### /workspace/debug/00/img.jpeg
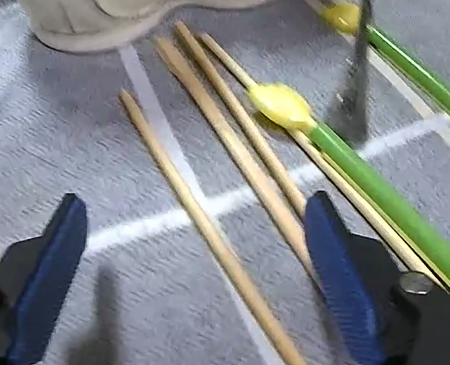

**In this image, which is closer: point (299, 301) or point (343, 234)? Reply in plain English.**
In the depth comparison of point (299, 301) and point (343, 234), the closer one is point (343, 234).

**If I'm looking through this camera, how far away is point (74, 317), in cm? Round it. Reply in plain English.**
Point (74, 317) sits 13cm from the camera.

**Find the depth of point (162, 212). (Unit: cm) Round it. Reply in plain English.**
Point (162, 212) is at a depth of 15cm.

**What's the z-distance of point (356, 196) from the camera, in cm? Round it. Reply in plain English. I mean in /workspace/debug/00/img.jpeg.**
Looking through the camera, point (356, 196) is about 15cm away.

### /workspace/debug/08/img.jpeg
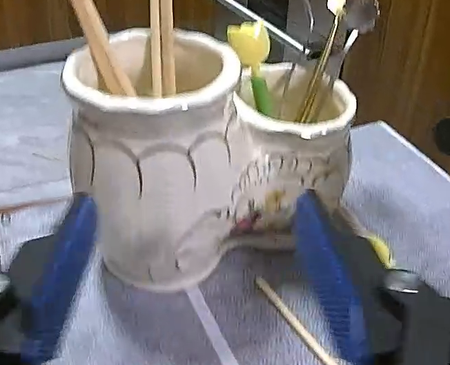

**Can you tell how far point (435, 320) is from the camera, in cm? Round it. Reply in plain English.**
The depth of point (435, 320) is 7cm.

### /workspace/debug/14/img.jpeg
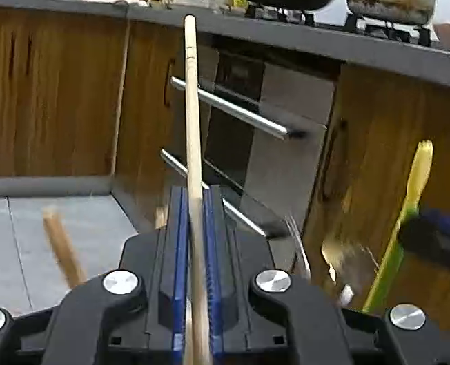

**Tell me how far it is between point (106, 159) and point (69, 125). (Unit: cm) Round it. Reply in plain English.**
The actual distance between point (106, 159) and point (69, 125) is close to 21cm.

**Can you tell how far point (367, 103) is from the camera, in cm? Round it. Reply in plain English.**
Relative to the camera, point (367, 103) sits at a depth of 64cm.

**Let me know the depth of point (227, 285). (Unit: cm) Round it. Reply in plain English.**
Relative to the camera, point (227, 285) sits at a depth of 9cm.

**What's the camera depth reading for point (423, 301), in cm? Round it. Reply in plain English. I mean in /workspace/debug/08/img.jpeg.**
As far as I can tell, point (423, 301) is 8cm from the camera.

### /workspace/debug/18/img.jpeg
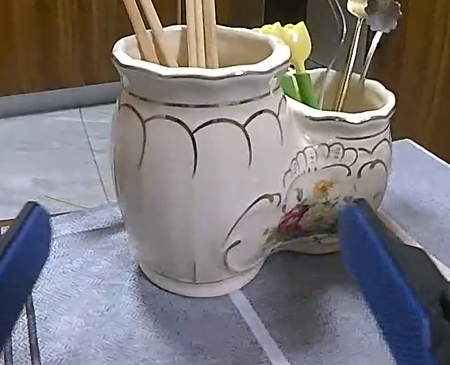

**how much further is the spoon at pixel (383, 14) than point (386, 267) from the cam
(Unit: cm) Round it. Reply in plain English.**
The range offset of the spoon at pixel (383, 14) beyond point (386, 267) is 17cm.

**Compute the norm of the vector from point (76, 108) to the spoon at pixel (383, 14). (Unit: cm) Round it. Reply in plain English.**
Point (76, 108) and the spoon at pixel (383, 14) sit about 157cm from each other.

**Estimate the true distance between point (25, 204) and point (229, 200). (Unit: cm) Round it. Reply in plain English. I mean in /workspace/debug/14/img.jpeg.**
The segment joining point (25, 204) and point (229, 200) has a length of 94cm.

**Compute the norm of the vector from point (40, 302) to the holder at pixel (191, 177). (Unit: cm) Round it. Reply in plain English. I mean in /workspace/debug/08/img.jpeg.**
A straight line from point (40, 302) to the holder at pixel (191, 177) would be 12cm long.

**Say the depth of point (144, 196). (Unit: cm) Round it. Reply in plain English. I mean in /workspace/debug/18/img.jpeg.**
Point (144, 196) appears at a camera distance of 19cm.

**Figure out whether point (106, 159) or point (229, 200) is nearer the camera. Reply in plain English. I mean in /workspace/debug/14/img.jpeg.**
Comparing point (229, 200) with point (106, 159), the nearer to the camera is point (229, 200).

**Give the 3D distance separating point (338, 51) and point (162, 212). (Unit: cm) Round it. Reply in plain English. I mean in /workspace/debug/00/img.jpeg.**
The distance from point (338, 51) to point (162, 212) is 12cm.

